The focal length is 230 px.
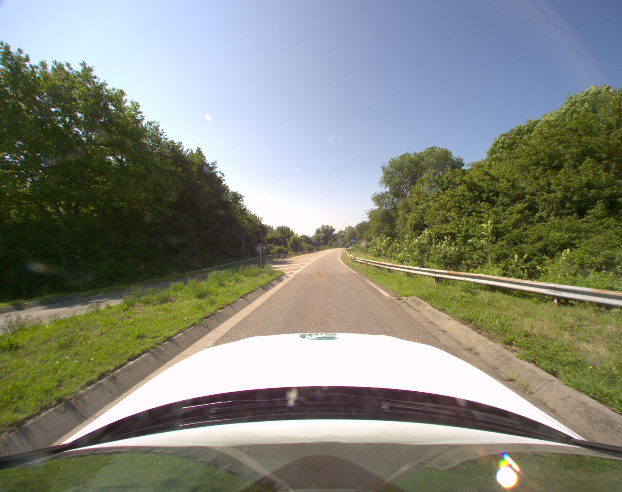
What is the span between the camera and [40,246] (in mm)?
11909

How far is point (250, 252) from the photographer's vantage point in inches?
1407

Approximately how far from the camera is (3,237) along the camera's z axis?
33.9 ft

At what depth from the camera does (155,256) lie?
19592 millimetres

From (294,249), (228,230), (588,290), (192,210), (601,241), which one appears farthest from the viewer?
(294,249)

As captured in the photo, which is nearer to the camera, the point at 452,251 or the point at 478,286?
the point at 478,286

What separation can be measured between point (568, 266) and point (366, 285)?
7.12m

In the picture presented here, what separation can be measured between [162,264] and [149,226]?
4.40 metres

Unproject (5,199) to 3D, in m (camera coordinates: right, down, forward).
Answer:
(-13.99, -2.00, 10.50)

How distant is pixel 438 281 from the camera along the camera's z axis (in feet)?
31.0

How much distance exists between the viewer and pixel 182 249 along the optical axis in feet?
74.5

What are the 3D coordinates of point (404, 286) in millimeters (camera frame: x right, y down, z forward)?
(3144, 1448, 8234)

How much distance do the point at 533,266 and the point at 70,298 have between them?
60.7 ft

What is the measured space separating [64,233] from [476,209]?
2419 cm

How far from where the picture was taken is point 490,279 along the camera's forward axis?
24.5ft

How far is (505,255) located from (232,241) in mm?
25727

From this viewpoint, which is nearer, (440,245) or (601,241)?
(601,241)

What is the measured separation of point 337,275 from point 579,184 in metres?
11.4

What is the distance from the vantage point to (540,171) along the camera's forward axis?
1153cm

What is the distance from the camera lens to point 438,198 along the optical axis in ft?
58.2

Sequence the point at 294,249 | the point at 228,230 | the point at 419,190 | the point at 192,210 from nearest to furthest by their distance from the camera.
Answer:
the point at 419,190 < the point at 192,210 < the point at 228,230 < the point at 294,249

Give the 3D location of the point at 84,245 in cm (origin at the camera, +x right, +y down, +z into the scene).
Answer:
(-1474, 3, 1487)

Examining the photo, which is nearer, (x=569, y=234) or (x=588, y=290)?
(x=588, y=290)
